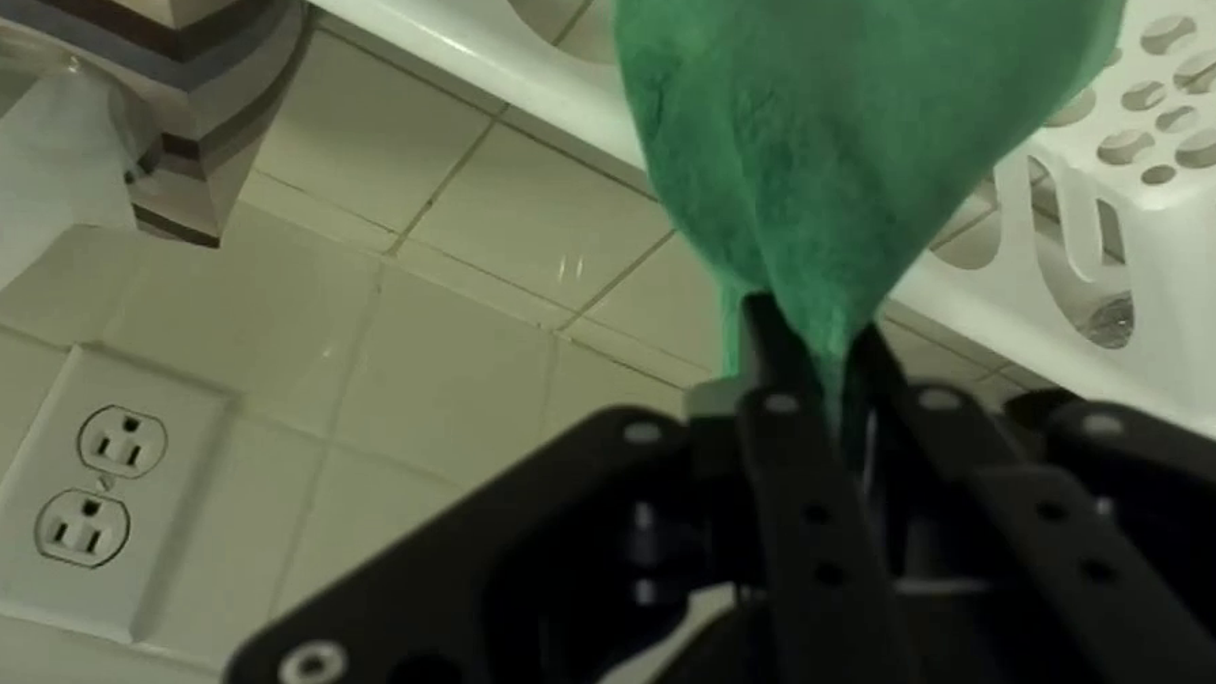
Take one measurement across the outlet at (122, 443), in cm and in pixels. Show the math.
Actual span ~ 2.7 cm
Edges: (112, 474), (133, 411)
Span in pixels = sqrt((133 - 112)**2 + (474 - 411)**2) = 66 px
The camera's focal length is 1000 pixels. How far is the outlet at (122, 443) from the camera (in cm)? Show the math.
Distance = focal length * actual span / span in pixels = 1000 * 2.7 / 66 = 40.9 cm
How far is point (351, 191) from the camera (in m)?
0.506
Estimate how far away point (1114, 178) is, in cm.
43.6
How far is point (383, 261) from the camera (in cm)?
54.5
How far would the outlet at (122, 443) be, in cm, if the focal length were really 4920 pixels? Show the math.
Distance = focal length * actual span / span in pixels = 4920 * 2.7 / 66 = 201.3 cm
